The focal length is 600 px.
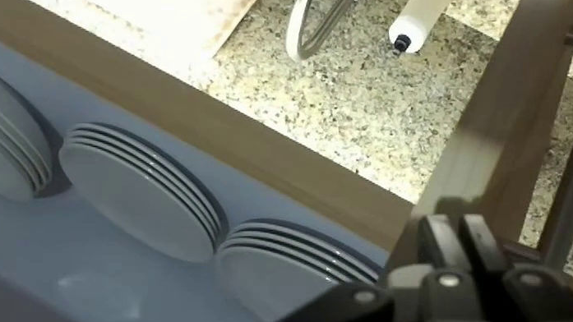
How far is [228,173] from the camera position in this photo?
2.175 ft

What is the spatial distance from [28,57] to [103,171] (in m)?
0.147

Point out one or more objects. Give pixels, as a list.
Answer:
- door [506,110]

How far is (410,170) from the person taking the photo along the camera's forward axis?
0.982m

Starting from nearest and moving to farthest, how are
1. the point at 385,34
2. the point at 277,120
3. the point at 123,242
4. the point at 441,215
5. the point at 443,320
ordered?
the point at 443,320, the point at 441,215, the point at 123,242, the point at 277,120, the point at 385,34

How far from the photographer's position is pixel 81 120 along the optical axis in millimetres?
746

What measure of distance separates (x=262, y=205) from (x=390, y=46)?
0.551 m

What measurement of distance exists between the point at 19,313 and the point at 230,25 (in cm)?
55.6

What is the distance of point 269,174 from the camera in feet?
2.135

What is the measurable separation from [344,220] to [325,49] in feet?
1.744

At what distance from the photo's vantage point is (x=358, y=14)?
1.138 metres

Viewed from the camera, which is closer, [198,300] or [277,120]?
[198,300]

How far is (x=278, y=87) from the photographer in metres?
1.045

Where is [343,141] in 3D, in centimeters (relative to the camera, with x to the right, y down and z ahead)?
(9.5, -3.2, 100.0)

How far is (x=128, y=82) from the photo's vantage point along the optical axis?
70.1 cm

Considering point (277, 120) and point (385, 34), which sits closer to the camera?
point (277, 120)

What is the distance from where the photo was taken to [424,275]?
125mm

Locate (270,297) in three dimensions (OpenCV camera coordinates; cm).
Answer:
(-1.9, 16.7, 73.2)
